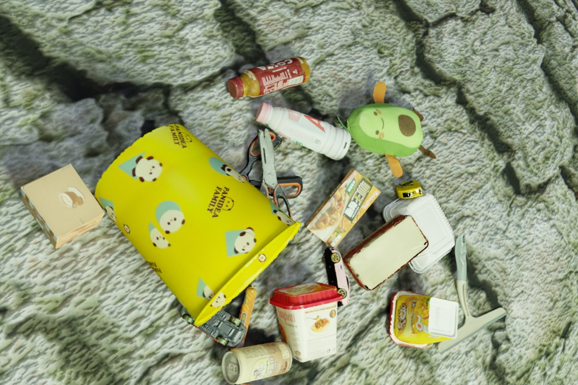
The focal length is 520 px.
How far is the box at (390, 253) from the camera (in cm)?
107.9
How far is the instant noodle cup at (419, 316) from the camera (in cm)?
109.3
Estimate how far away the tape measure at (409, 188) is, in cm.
118.5
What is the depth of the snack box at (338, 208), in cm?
106.8
